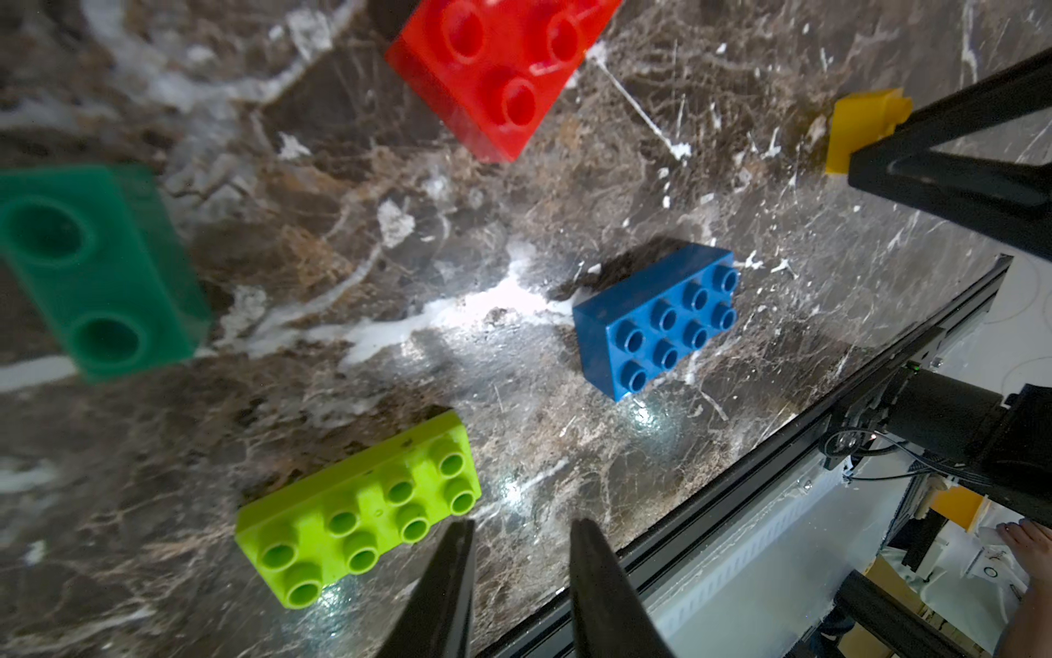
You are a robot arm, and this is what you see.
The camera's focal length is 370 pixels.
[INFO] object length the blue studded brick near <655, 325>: 7.1 centimeters
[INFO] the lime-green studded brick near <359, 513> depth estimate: 10.4 centimeters
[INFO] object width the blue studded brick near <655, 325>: 3.5 centimeters
